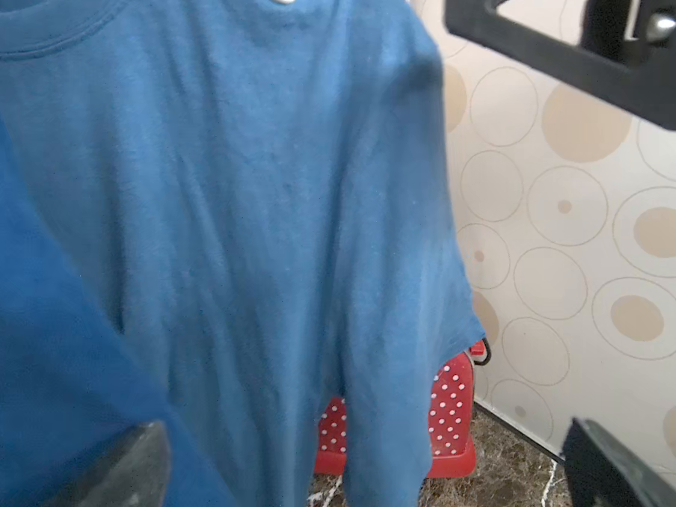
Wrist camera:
Using the gripper's own axes, the move from the fingertips to the blue shirt seen at column 224, row 125 is 0.073 m to the left, 0.033 m up and 0.141 m forward.
